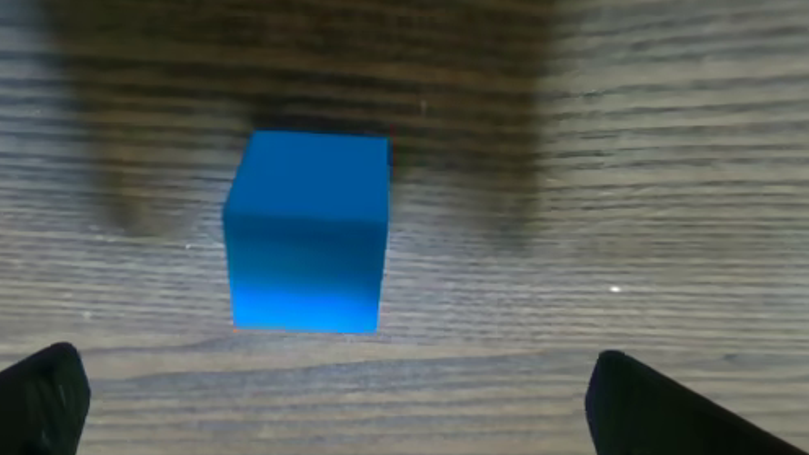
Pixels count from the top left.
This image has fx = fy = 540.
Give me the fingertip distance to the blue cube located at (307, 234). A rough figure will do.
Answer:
3 cm
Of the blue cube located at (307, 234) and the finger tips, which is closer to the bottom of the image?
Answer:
the finger tips
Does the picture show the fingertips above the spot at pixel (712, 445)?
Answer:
yes
